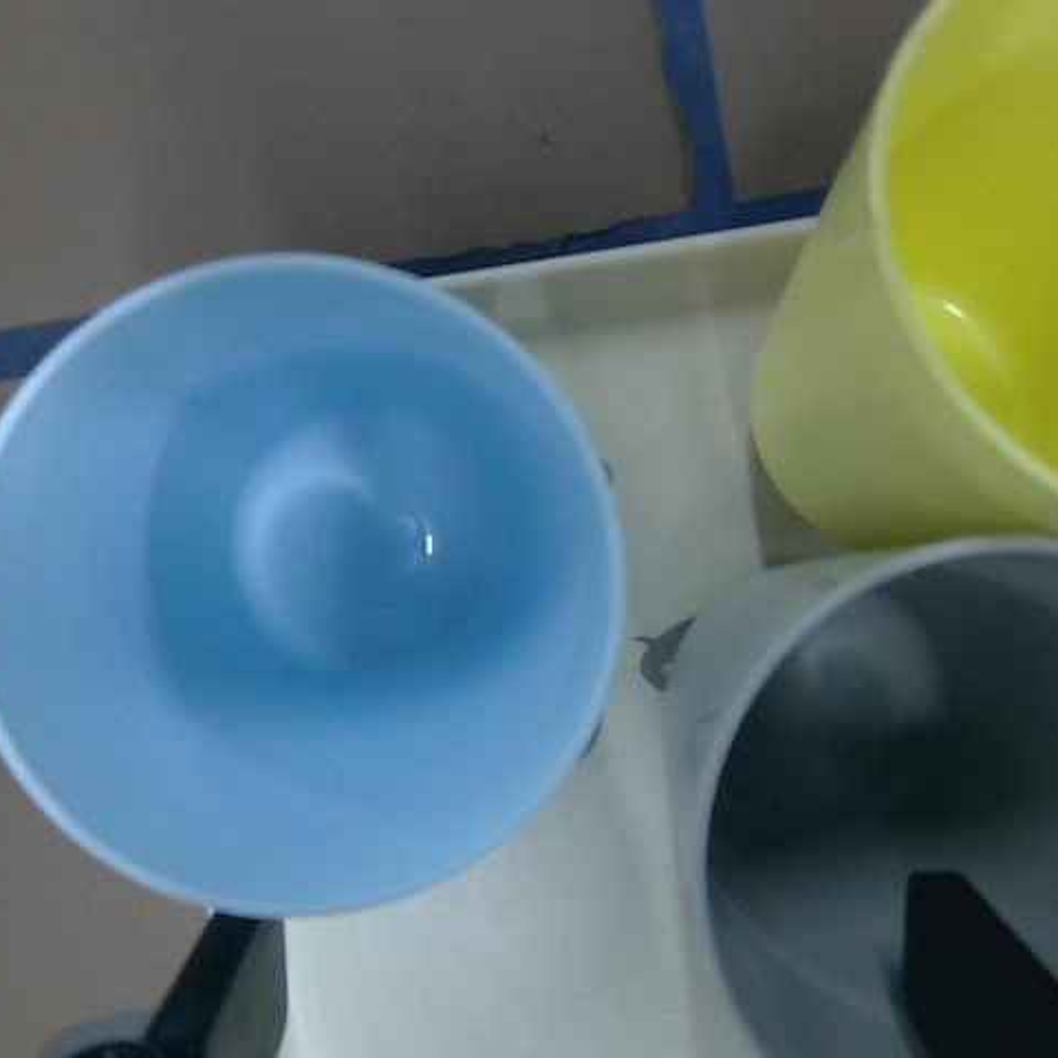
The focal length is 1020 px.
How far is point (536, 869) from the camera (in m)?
0.203
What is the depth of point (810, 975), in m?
0.158
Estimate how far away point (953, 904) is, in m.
0.133
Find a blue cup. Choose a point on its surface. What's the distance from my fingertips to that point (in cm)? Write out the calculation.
Where the fingertips would meet: at (588, 899), depth ≈ 16.0 cm
Blue cup: at (289, 571), depth ≈ 19.3 cm
Forward = object depth - fingertip depth = 19.3 - 16.0 = 3.3 cm
Right of the fingertips ≈ -5.4 cm
Down from the fingertips ≈ -5.0 cm
Distance = √(forward² + right² + down²) = √(3.3² + (-5.4)² + (-5.0)²) = 8.1 cm
